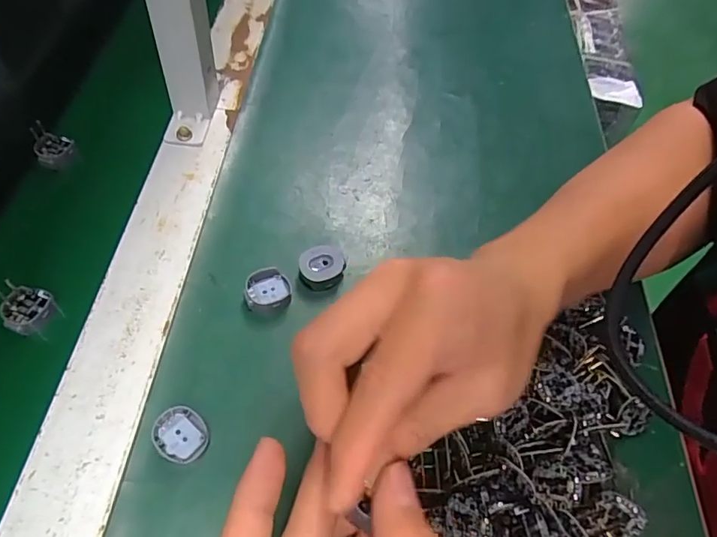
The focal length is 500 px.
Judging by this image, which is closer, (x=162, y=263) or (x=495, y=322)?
(x=495, y=322)

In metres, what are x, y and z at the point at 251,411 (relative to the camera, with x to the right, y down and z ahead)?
(-0.059, 0.078, 0.272)

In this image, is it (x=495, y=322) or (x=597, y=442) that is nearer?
(x=495, y=322)

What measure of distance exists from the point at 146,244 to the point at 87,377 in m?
0.093

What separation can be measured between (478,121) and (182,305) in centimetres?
27.8

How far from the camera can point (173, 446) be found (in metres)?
0.251

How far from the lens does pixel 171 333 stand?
290mm

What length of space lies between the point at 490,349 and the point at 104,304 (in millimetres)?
227

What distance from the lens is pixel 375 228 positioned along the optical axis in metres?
0.349

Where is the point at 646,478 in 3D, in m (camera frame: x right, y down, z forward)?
(0.150, 0.110, 0.275)

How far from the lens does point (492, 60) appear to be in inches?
18.56

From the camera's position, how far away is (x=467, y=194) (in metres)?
0.372

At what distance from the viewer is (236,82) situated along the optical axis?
16.37 inches

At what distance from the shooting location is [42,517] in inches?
9.11

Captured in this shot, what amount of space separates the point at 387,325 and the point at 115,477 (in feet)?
0.558

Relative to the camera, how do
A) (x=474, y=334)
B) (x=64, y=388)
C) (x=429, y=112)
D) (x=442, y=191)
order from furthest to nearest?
(x=429, y=112)
(x=442, y=191)
(x=64, y=388)
(x=474, y=334)

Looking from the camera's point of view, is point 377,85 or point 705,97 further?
point 377,85

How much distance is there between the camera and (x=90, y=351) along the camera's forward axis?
0.908ft

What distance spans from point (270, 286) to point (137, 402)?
99 mm

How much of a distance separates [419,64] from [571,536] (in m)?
0.376

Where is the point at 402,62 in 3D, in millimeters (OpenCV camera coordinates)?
(38, -185, 454)

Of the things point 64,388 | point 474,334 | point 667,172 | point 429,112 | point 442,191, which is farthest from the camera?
point 429,112

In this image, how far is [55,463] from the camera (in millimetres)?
245
